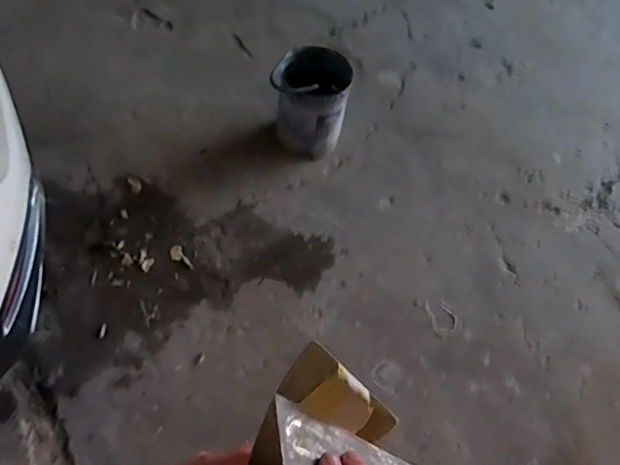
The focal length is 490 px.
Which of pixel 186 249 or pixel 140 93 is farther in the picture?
pixel 140 93

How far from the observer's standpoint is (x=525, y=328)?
5.631ft

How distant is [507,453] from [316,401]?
1.347 m

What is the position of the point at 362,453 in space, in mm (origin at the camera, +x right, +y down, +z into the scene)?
(39, 165, 361)

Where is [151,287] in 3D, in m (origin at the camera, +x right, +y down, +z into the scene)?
(-0.547, 0.190, 1.675)

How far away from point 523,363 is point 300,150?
3.789ft

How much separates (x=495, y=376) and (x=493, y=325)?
7.38 inches

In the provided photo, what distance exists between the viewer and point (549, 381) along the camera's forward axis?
161.0 cm

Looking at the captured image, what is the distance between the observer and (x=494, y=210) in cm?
190.7

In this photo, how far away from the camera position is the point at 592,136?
2185 millimetres

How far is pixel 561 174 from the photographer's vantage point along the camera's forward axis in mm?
2078

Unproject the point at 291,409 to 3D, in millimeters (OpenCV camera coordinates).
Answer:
(-13, 127, 347)

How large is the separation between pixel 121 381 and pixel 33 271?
527 millimetres

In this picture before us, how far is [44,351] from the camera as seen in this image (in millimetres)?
1523

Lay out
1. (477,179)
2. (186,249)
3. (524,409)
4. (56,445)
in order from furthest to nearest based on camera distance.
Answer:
(477,179) → (186,249) → (524,409) → (56,445)

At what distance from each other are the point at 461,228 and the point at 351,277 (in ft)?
1.543

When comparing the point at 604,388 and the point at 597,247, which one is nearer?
the point at 604,388

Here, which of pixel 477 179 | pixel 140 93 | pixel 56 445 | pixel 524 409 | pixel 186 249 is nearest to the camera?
pixel 56 445

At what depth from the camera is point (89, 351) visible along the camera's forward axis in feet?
5.042

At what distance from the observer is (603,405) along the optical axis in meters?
1.576

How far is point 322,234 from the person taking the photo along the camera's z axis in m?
1.809

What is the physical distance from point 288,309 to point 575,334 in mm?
1027

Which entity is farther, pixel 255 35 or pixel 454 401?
pixel 255 35
